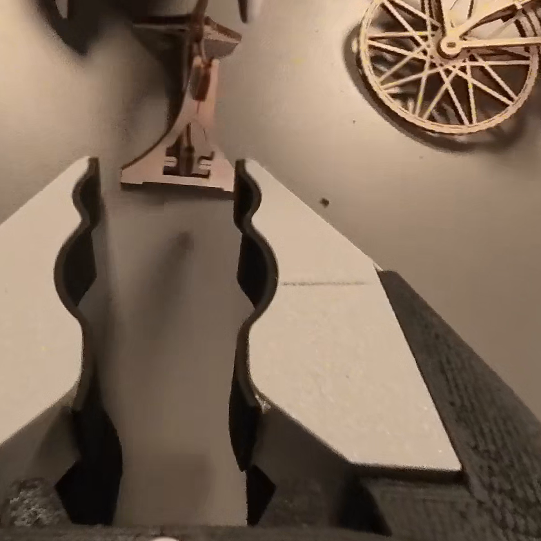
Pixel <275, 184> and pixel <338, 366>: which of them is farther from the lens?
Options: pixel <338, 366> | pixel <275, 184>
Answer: pixel <275, 184>
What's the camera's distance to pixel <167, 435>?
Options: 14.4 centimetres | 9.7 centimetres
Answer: 14.4 centimetres
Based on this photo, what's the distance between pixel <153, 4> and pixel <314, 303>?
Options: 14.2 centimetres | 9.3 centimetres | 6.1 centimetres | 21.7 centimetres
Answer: 14.2 centimetres
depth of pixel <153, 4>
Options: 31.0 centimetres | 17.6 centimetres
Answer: 17.6 centimetres
